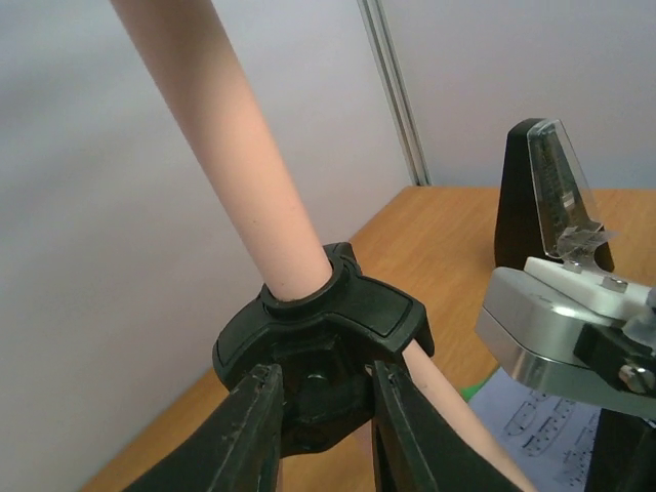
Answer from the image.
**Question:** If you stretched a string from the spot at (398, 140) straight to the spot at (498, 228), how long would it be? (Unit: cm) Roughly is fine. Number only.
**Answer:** 41

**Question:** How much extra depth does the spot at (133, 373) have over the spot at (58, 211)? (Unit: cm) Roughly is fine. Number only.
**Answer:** 8

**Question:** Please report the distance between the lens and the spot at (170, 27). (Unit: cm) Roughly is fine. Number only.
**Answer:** 8

